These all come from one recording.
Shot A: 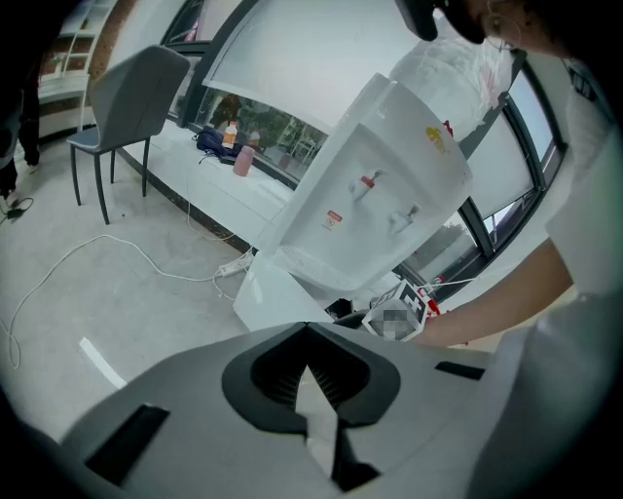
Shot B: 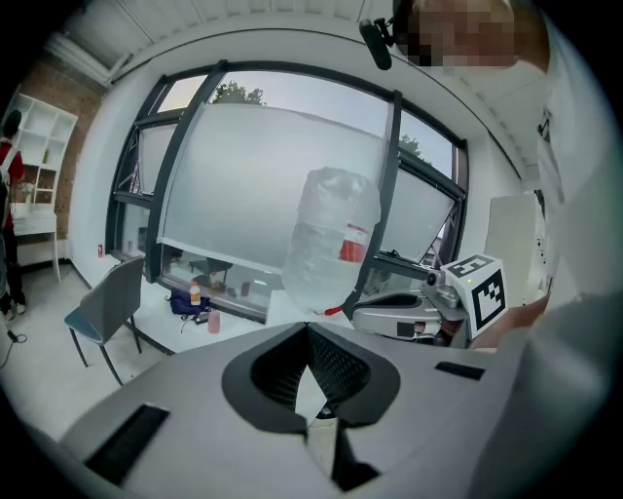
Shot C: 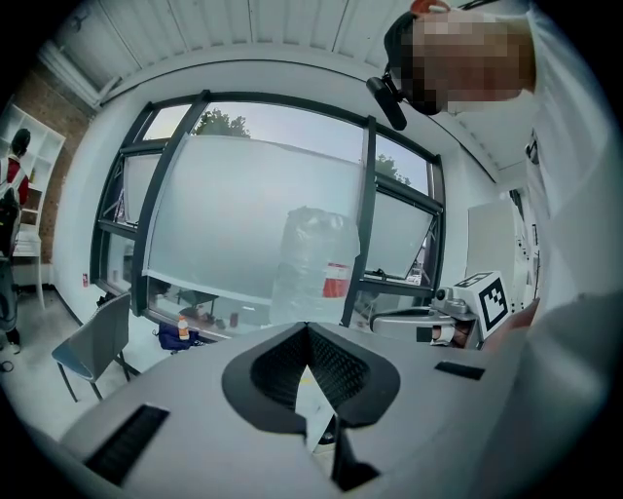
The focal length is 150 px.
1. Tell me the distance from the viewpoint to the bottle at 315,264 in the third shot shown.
0.412 m
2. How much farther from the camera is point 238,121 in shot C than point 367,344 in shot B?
0.926 m
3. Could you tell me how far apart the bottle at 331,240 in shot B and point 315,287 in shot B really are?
0.148 m
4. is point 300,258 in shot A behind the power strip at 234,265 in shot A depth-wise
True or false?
False
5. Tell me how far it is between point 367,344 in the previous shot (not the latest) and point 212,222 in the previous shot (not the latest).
1.213 m
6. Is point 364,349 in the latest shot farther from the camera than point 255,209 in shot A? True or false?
False
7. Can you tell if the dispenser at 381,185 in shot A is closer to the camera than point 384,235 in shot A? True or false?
True
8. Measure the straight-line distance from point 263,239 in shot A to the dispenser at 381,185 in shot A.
0.616 m
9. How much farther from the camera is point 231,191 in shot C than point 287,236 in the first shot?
0.634 m
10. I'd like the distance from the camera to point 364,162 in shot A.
0.231 m
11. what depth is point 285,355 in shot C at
0.080 m
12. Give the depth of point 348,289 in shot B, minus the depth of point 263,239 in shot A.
-0.288 m
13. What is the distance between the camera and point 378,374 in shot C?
0.046 m
